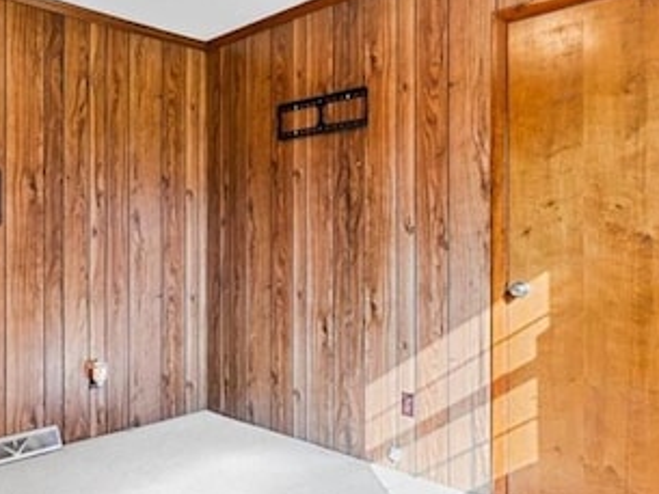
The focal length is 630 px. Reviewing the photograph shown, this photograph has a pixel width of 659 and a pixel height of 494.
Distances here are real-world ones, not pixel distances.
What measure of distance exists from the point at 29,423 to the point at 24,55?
79.7 inches

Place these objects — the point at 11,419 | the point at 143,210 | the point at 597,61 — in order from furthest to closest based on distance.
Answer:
1. the point at 143,210
2. the point at 11,419
3. the point at 597,61

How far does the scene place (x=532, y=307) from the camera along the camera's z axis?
2.74 m

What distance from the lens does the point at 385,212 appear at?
3237 millimetres

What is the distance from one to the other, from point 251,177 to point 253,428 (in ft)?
5.12

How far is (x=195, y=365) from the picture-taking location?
422 centimetres

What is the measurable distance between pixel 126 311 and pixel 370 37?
7.10 ft

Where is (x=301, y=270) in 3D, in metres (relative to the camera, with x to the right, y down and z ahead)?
(-0.17, 0.14, 3.65)

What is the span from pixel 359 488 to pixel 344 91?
79.7 inches

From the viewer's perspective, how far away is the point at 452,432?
2974 mm

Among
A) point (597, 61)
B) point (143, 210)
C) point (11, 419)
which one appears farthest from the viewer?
point (143, 210)

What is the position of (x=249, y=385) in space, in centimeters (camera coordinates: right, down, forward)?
(-51, 88, 396)

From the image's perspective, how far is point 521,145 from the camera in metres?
2.78

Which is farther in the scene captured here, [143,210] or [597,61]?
[143,210]

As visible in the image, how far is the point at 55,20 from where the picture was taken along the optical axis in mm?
3448

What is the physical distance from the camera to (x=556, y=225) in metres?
2.67

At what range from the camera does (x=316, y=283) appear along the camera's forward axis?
3569 mm

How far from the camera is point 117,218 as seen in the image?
3771mm

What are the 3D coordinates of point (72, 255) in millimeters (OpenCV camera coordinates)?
(-1496, 50, 3548)

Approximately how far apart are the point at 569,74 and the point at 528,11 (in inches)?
13.7

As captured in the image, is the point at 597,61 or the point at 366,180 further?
the point at 366,180

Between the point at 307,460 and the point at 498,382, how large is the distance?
112 cm

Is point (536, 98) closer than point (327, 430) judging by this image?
Yes
